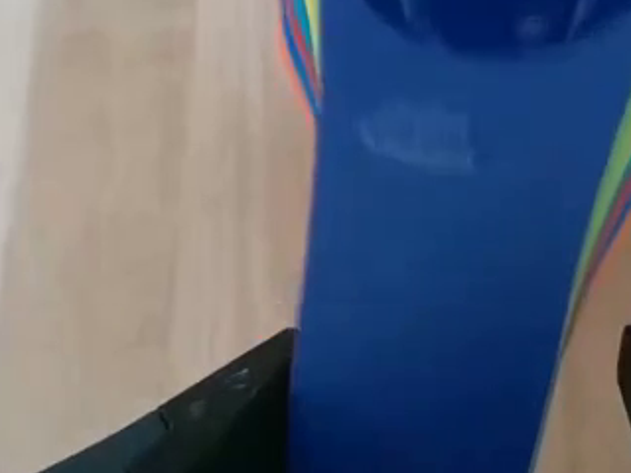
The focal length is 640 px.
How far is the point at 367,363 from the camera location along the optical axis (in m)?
0.088

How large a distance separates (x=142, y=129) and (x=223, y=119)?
2.3 centimetres

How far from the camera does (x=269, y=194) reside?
168 mm

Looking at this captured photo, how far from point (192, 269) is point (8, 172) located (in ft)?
0.205

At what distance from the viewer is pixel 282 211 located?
0.166 metres

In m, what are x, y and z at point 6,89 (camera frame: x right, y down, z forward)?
(-0.087, -0.042, 0.198)

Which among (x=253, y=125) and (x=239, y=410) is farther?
(x=253, y=125)

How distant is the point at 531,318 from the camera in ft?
0.279

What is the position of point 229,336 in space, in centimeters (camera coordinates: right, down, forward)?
(-2.0, 2.4, 16.0)

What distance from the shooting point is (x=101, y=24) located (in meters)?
0.197

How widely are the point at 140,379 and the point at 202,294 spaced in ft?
0.082

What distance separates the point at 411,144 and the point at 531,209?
0.019m

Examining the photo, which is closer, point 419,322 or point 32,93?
point 419,322

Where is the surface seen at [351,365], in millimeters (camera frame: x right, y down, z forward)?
(5, 18, 89)

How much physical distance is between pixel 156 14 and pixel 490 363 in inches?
5.97

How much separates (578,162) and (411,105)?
0.024 metres

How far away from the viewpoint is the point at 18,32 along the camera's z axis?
203 mm

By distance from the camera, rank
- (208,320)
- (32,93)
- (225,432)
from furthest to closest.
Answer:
(32,93)
(208,320)
(225,432)

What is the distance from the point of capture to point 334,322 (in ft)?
0.293

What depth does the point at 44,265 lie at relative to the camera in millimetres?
177

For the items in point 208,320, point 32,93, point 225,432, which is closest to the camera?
point 225,432

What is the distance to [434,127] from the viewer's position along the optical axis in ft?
0.285

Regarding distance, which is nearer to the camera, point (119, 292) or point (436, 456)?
point (436, 456)
